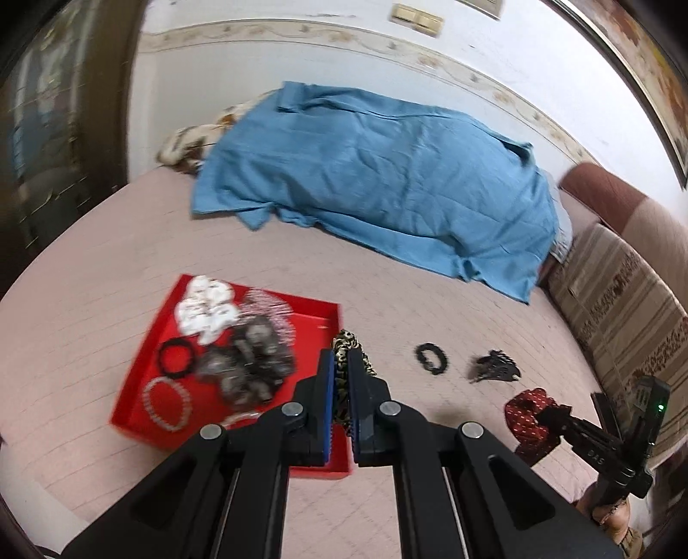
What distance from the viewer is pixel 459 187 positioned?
0.548 m

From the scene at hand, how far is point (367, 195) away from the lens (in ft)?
1.851

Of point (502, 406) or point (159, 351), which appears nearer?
point (159, 351)

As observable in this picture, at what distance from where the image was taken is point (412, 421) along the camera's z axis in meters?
0.071

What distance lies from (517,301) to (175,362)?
759mm

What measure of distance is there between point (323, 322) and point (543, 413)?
12.28 inches

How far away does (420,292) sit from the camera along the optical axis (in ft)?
1.678

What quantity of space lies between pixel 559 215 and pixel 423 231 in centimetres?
50.5

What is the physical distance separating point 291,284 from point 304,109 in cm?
59.4

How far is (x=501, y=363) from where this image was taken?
36.2 cm

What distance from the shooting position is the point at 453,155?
1.788 ft

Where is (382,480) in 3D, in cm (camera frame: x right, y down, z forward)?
(4.4, 20.3, 22.3)

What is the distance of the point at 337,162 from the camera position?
1.830 feet

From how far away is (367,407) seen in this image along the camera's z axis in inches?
3.04

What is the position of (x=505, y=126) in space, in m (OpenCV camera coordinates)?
(0.595, -0.587, 0.686)

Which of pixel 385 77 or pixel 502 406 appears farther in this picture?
pixel 385 77

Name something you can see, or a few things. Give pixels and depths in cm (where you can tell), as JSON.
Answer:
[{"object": "leopard-print scrunchie", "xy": [349, 344]}, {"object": "red tray", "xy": [142, 383], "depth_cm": 21.6}, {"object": "striped headboard cushion", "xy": [624, 292]}]

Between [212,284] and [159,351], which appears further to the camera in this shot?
[212,284]
